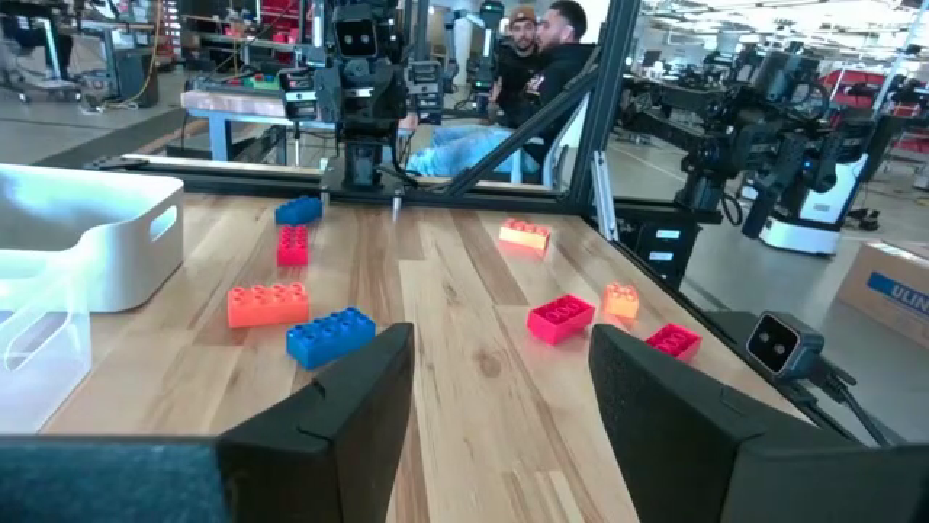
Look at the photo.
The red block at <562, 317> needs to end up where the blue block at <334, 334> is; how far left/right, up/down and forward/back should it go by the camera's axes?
left 0.192 m, down 0.006 m and back 0.069 m
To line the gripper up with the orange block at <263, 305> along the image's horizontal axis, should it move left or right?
left
